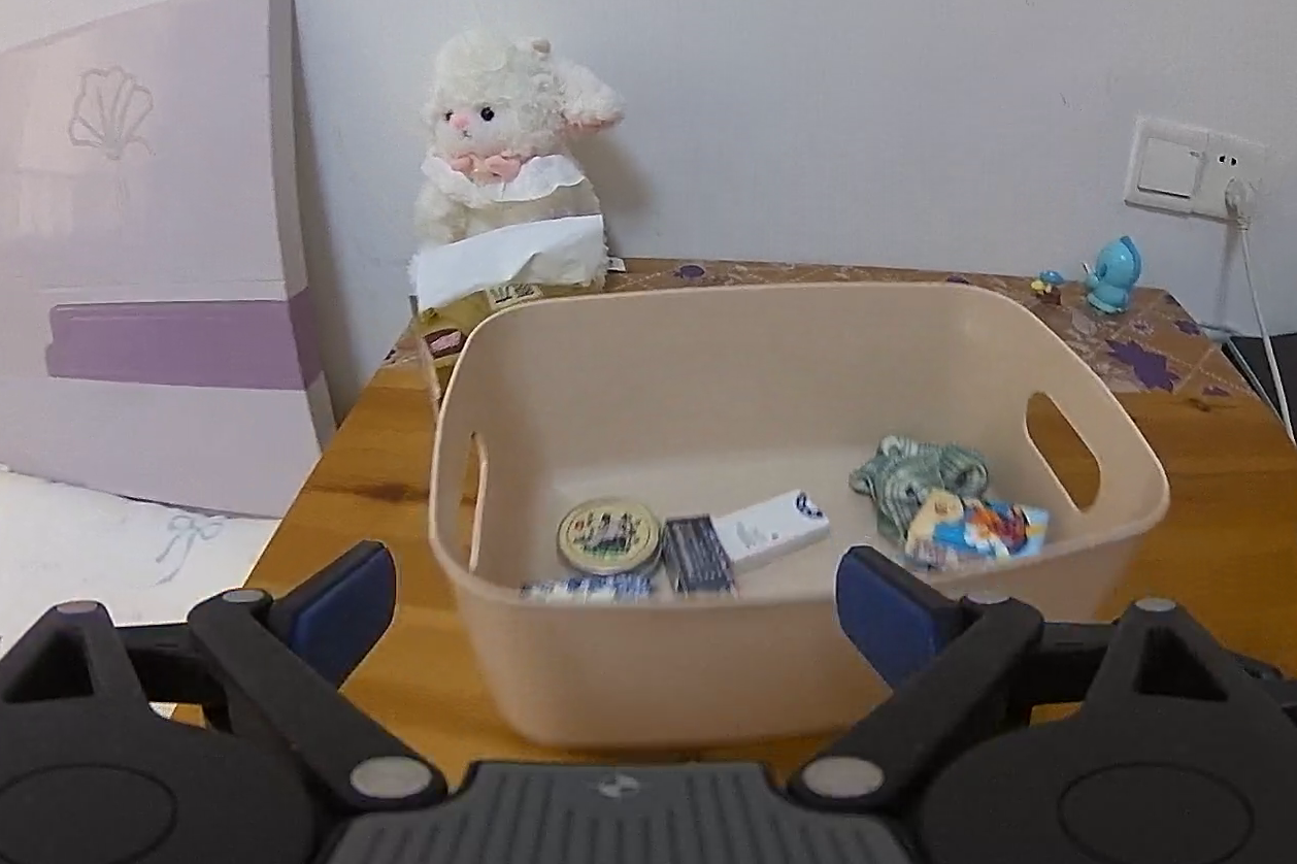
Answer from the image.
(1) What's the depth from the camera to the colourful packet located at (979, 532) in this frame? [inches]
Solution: 12.7 in.
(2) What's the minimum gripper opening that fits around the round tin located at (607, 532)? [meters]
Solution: 0.053 m.
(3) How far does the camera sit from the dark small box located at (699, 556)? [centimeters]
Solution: 36.6 cm.
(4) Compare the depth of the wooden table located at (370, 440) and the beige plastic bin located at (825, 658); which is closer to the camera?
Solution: The beige plastic bin.
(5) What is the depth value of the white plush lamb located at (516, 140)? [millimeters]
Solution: 552 mm.
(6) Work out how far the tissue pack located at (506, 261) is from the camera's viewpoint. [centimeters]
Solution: 50.1 cm.
